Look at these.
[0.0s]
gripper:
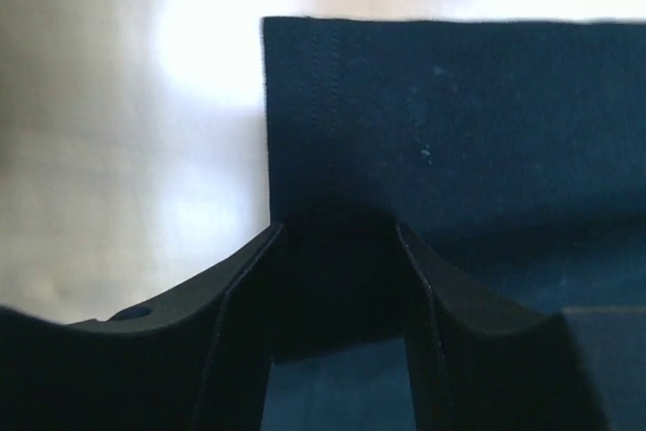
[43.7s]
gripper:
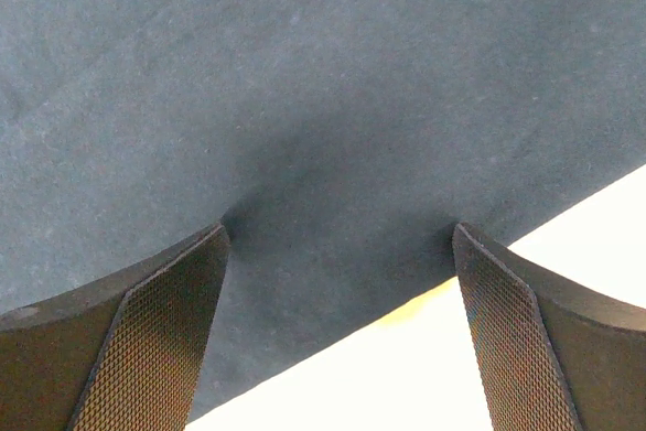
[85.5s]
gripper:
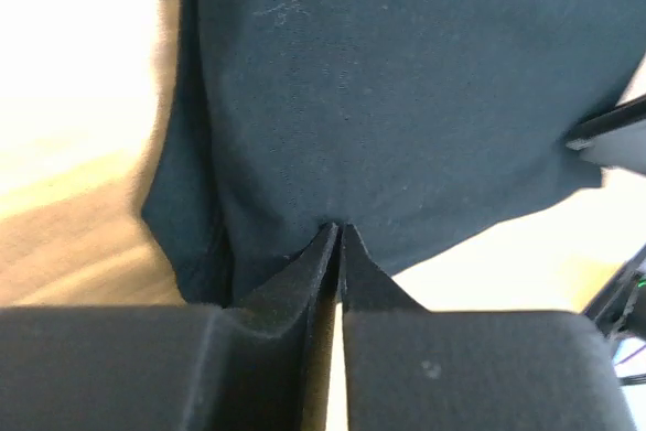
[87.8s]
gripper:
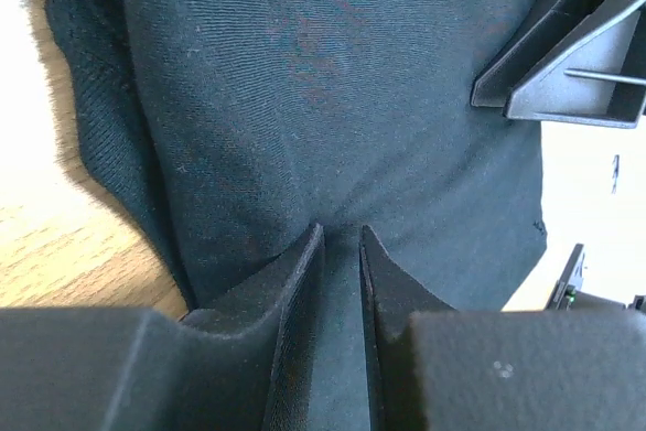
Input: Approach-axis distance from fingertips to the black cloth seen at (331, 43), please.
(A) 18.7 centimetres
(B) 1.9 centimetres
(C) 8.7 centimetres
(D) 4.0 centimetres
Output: D
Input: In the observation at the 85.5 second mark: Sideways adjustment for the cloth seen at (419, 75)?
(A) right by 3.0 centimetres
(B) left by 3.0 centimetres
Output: A
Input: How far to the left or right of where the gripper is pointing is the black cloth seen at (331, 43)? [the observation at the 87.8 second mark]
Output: left by 0.2 centimetres
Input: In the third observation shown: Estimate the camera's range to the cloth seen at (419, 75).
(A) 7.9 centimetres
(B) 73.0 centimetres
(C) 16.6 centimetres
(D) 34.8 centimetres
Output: C
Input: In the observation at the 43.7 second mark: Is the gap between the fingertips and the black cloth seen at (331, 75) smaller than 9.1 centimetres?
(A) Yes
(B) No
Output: A
